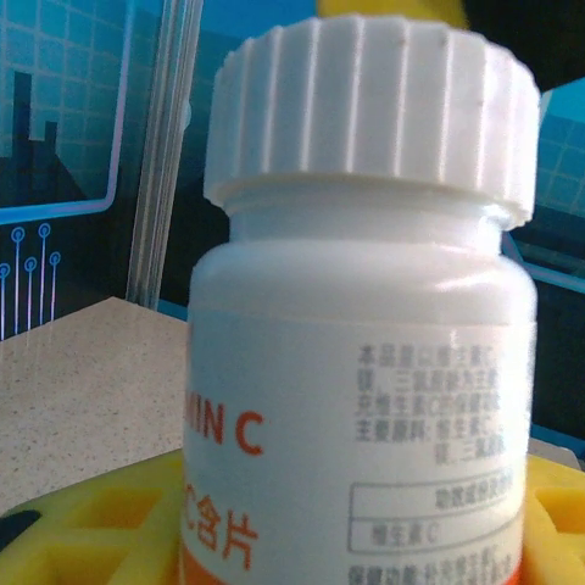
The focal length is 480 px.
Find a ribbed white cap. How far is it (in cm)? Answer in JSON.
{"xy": [425, 104], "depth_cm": 4.7}
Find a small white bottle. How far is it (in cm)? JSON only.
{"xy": [363, 316], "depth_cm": 4.7}
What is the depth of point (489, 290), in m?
0.05
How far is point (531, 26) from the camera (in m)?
0.15
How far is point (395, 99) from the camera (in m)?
0.05
